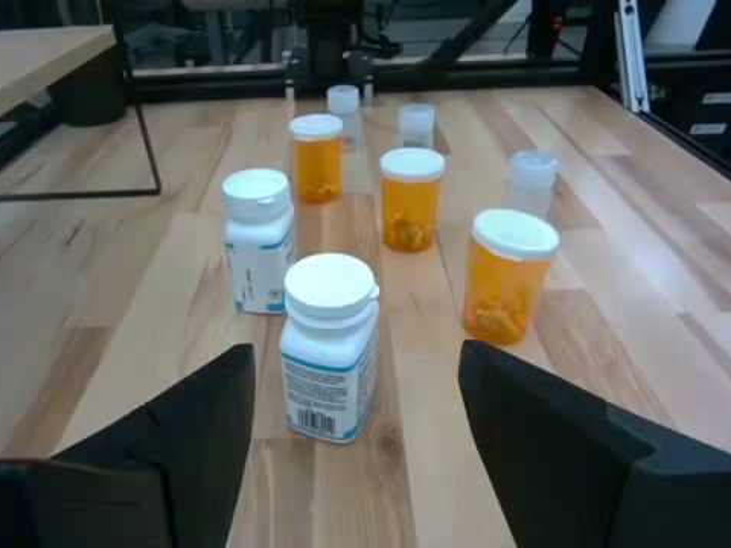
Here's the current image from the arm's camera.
(1) From the gripper, is the white cap seen at (x=510, y=233) toward the left or right edge of the image?
Solution: right
(2) The white bottle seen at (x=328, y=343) stays put; if you carried the white cap seen at (x=510, y=233) there, would you move it right or left across the image?
Solution: left
(3) Which is it in the photo: is the white cap seen at (x=510, y=233) up or down from the white bottle?
Solution: up
(4) Would advancing the gripper 0.2 m along its pointing direction carry the fingertips beyond the point level with the white bottle?
Solution: Yes
(5) Would the fingertips stop short of being level with the white cap seen at (x=510, y=233) if the gripper moved 0.3 m the way it points?
Solution: No
